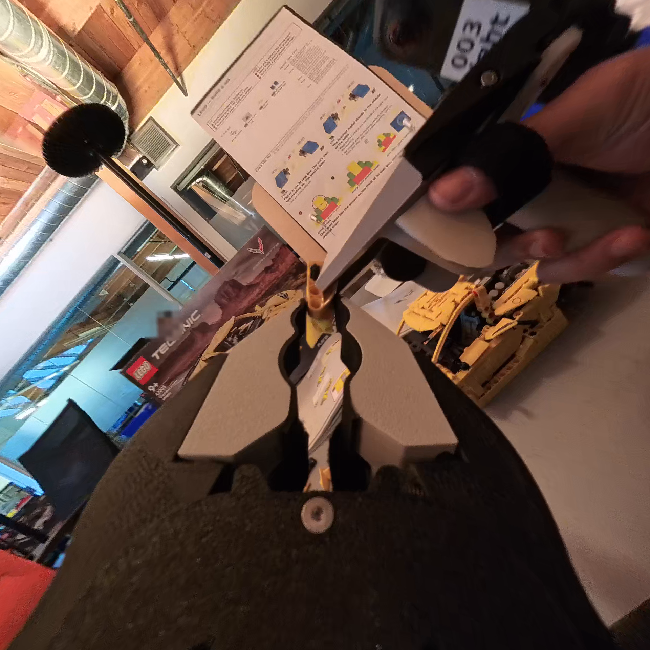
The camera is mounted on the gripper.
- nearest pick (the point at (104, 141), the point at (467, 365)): The point at (467, 365)
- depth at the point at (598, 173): 5.0in
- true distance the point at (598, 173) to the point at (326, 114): 20.3in
